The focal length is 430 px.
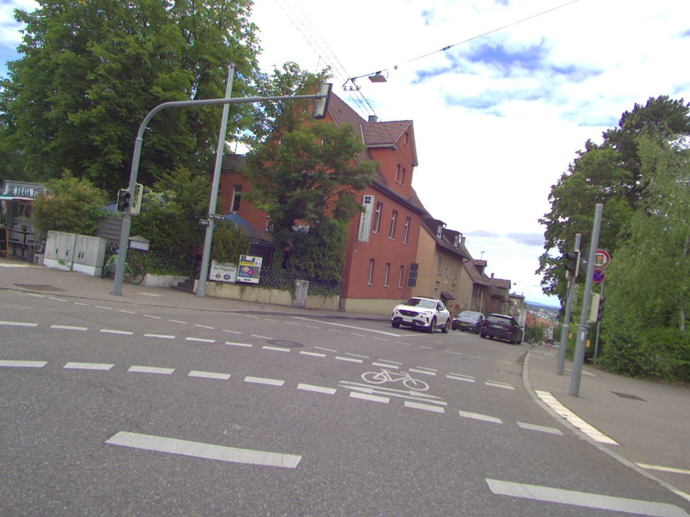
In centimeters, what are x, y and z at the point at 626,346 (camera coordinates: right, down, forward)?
(766, 229, 1121)

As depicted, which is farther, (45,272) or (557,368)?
(45,272)

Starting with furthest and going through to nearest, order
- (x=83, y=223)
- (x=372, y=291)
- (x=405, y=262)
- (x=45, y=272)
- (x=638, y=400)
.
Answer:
(x=405, y=262), (x=372, y=291), (x=83, y=223), (x=45, y=272), (x=638, y=400)

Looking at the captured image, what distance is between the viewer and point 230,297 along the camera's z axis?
56.0 feet

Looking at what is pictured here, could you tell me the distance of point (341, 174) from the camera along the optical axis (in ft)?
65.0

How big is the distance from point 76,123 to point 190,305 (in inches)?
458

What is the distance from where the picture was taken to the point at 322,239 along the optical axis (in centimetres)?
2066

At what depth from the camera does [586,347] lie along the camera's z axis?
7390 mm

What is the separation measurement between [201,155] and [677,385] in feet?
93.7

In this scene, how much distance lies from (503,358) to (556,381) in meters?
3.49

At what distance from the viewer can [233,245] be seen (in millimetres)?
17148

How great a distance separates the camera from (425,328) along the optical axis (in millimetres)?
17667

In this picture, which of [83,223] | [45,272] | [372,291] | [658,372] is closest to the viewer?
[658,372]

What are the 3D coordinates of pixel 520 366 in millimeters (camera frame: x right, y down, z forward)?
(4627, 2750, 10991)

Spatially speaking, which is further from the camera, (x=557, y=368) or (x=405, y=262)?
(x=405, y=262)

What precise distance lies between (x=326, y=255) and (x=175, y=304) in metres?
8.61

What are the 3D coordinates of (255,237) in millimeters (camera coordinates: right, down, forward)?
(-3985, -880, 19130)

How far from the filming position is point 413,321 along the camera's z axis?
57.1 ft

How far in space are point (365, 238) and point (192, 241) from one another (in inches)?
370

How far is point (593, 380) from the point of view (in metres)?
9.87

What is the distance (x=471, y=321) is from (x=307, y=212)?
14.6 m

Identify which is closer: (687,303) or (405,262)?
(687,303)

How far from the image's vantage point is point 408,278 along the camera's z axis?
31.0m
